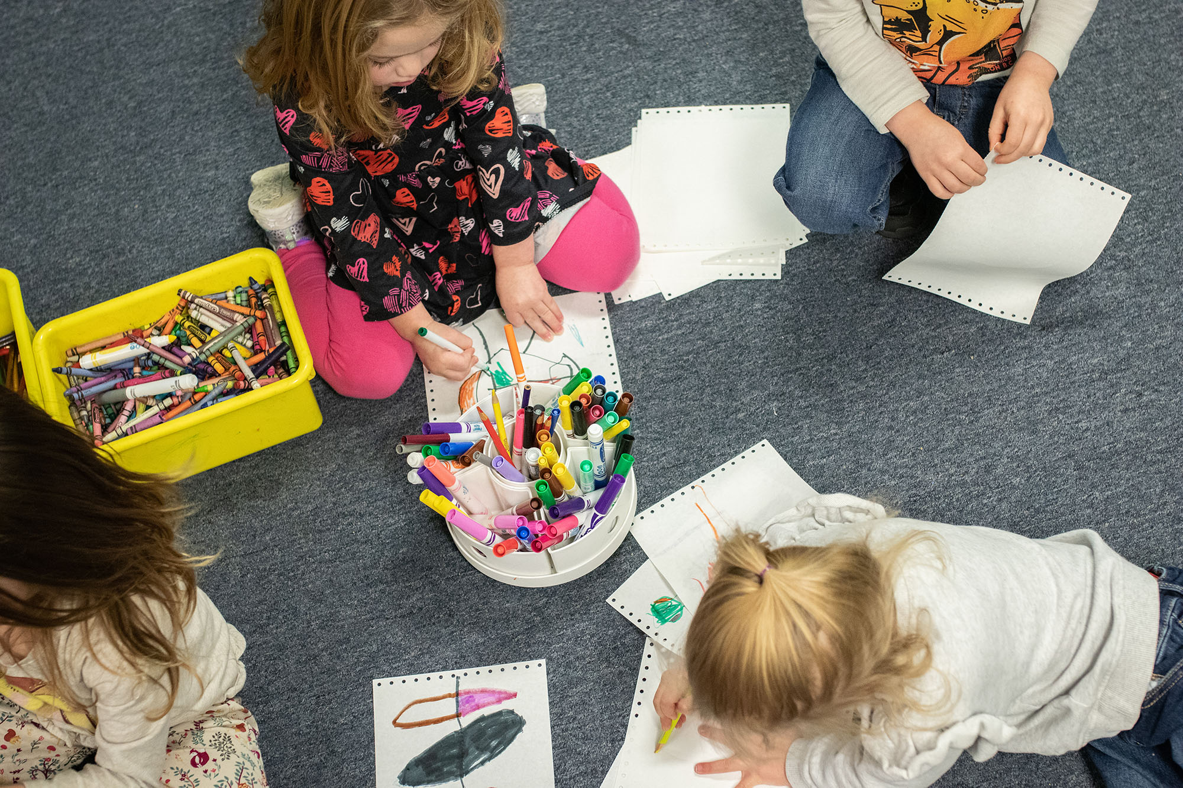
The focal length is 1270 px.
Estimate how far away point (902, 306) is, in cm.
164.2
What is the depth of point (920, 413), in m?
1.58
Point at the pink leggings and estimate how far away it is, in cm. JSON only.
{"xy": [378, 341], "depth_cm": 158.1}
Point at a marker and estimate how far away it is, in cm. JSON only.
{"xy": [514, 359], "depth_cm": 143.7}
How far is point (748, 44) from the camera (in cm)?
183.8
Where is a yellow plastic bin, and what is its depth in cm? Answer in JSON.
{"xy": [210, 421], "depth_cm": 149.3}
